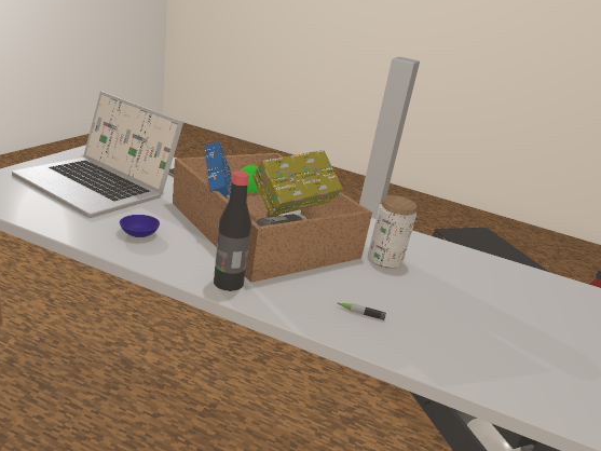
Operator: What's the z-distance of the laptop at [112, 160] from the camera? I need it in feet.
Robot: Maybe 4.7 ft.
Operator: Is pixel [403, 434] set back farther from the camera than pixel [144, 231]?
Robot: Yes
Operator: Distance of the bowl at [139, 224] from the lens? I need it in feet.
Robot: The bowl at [139, 224] sits about 3.9 ft away.
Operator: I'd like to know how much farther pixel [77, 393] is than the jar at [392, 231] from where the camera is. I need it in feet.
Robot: Roughly 2.2 ft farther from the camera.
